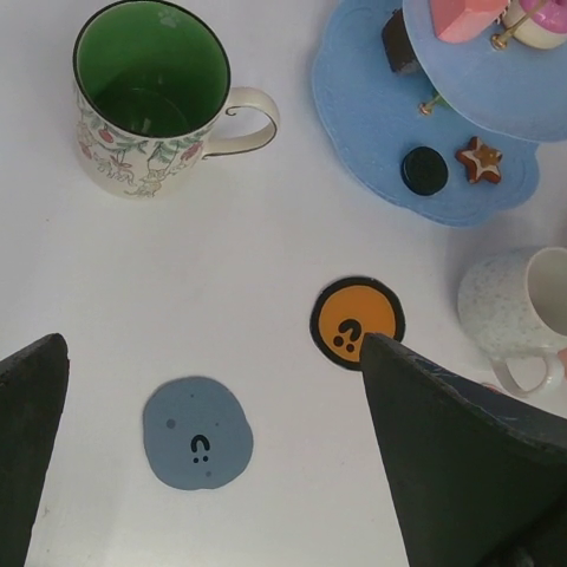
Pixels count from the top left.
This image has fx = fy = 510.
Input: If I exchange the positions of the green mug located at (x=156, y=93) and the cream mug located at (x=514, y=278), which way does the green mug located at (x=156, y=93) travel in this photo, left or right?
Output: right
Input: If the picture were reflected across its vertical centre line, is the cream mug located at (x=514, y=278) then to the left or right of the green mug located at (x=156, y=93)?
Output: left
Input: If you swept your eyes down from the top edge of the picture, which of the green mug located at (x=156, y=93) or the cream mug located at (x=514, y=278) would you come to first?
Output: the green mug
